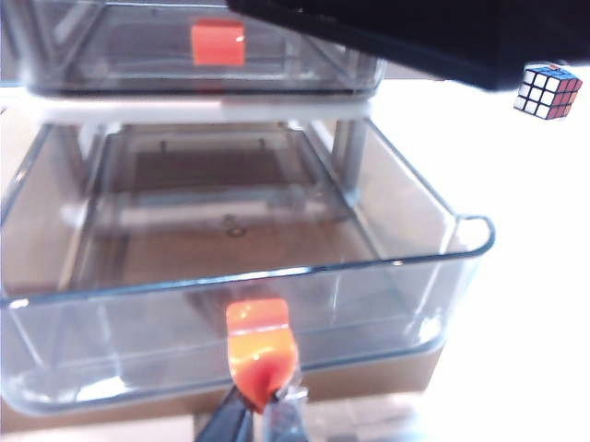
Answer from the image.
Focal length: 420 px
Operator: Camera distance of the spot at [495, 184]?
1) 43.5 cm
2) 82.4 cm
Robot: 1)
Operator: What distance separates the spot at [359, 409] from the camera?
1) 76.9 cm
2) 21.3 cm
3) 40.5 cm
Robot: 2)
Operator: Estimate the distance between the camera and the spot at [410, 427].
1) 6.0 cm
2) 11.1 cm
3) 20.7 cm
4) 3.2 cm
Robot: 3)
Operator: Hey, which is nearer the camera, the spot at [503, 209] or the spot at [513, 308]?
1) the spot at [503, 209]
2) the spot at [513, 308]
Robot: 2)
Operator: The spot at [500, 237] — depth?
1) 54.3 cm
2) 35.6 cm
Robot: 2)
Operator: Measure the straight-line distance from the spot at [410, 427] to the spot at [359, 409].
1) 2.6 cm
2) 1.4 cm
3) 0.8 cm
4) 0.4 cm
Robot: 1)
